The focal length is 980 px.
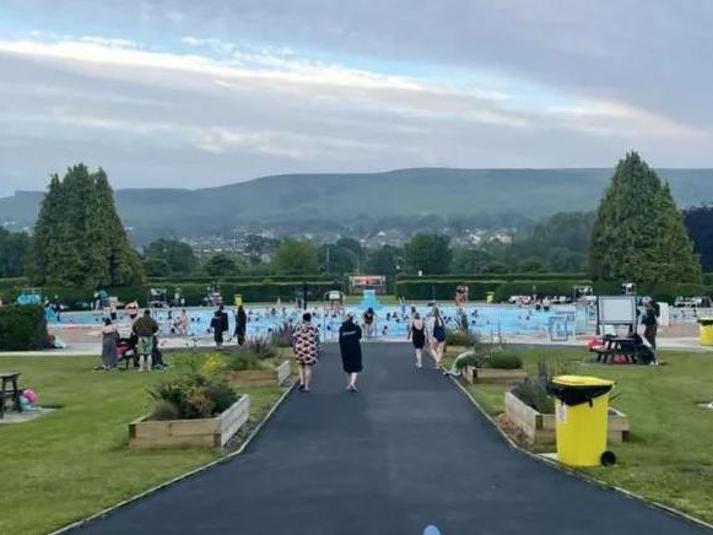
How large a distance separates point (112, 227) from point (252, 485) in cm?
6501

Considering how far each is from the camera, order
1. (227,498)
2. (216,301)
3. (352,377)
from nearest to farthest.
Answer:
(227,498)
(352,377)
(216,301)

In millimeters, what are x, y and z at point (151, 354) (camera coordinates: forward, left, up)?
(26179, 5494, -2320)

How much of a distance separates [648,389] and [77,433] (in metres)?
11.4

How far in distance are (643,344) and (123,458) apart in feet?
57.2

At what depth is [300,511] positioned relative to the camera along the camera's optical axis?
31.0 ft

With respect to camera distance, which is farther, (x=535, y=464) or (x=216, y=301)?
(x=216, y=301)

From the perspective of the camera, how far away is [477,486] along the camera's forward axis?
10.5 m

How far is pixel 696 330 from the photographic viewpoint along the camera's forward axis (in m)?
41.7

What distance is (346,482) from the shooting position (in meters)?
10.7

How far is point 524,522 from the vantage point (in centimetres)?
895

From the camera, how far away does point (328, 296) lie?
231ft

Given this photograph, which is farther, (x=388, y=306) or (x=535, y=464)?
(x=388, y=306)

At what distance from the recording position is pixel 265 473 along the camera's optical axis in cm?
1141

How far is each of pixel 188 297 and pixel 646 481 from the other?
210 ft

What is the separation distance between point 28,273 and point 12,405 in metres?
58.2

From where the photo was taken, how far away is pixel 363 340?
3659cm

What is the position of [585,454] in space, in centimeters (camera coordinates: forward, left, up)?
(1154, -272, -222)

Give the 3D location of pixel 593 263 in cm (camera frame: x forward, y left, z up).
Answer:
(7388, -1797, 32)

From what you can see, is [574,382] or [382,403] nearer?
[574,382]

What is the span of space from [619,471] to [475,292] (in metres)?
63.5

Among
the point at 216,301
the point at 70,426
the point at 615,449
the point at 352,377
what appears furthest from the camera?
the point at 216,301

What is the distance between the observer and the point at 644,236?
7048 cm
